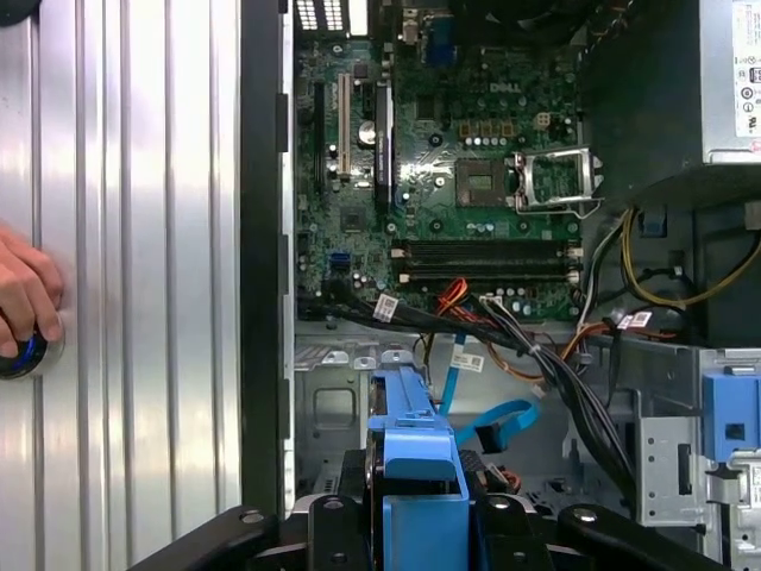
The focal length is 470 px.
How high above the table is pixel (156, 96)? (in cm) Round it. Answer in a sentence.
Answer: Pixel (156, 96) is 0 cm above the table.
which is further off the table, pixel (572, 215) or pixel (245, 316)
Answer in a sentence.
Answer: The one that's higher is pixel (245, 316).
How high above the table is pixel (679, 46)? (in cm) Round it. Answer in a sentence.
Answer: Relative to the table, the height of pixel (679, 46) is 13 cm.
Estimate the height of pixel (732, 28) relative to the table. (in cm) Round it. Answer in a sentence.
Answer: Relative to the table, the height of pixel (732, 28) is 15 cm.
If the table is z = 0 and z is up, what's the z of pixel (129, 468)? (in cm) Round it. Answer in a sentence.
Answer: Relative to the table, the height of pixel (129, 468) is 0 cm.
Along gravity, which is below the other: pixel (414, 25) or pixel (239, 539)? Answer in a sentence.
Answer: Of pixel (414, 25) and pixel (239, 539), pixel (414, 25) is lower.
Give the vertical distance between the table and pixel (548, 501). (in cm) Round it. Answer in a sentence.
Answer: Pixel (548, 501) is 3 cm above the table.
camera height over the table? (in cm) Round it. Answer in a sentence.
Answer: The lens's height over the table is 42 cm.
